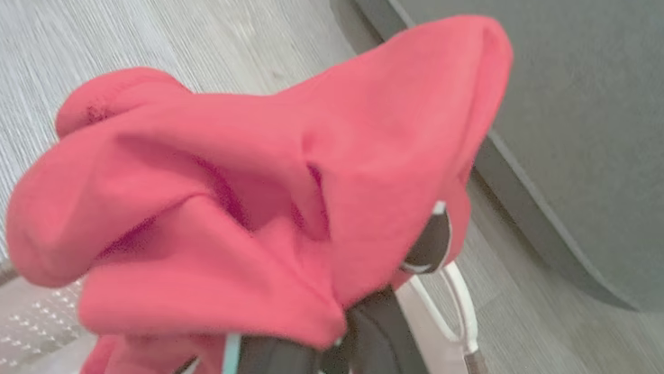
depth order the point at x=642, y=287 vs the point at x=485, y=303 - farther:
The point at x=485, y=303
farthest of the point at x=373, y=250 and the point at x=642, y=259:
The point at x=642, y=259
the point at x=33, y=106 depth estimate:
430 mm
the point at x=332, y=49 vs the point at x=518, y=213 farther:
The point at x=332, y=49
